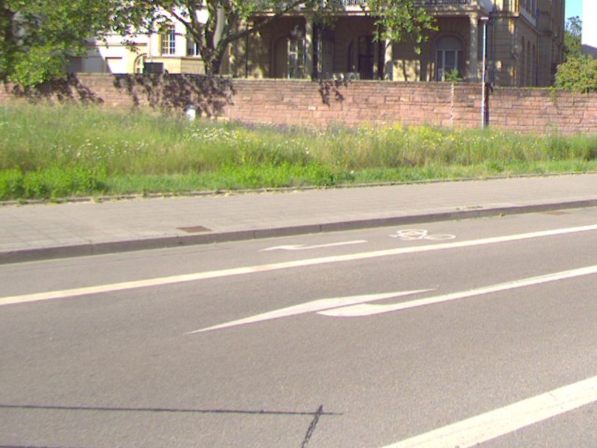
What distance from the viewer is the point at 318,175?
14387 mm

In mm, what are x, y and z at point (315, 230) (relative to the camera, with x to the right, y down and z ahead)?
(243, 77, 10645)

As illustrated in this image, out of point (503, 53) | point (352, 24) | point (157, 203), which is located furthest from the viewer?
point (352, 24)

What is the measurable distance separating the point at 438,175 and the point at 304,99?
16.1 metres

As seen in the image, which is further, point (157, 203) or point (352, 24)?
point (352, 24)

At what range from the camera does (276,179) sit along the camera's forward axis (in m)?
13.8

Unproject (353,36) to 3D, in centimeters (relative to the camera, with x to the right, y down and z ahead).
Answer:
(307, -1003, 4368)

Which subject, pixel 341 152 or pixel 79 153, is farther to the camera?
pixel 341 152

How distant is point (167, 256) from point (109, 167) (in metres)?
5.32

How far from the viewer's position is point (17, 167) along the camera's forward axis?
39.6ft

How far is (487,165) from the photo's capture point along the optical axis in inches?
674

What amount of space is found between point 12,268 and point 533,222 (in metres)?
6.88

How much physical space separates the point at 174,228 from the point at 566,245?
4.76 m

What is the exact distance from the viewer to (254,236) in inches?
401

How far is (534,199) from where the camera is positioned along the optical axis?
13315 millimetres

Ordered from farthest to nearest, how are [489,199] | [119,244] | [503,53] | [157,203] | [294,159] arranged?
[503,53] > [294,159] > [489,199] > [157,203] > [119,244]

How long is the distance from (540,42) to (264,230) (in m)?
44.5

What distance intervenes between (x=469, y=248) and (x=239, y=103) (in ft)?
79.6

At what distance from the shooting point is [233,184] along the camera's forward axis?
13375mm

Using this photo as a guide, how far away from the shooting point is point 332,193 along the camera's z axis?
13.3m

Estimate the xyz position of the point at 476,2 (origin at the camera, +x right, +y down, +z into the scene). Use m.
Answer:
(8.75, -10.45, 37.70)

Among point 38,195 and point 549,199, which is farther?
point 549,199

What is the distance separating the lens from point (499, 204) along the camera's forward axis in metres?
12.6
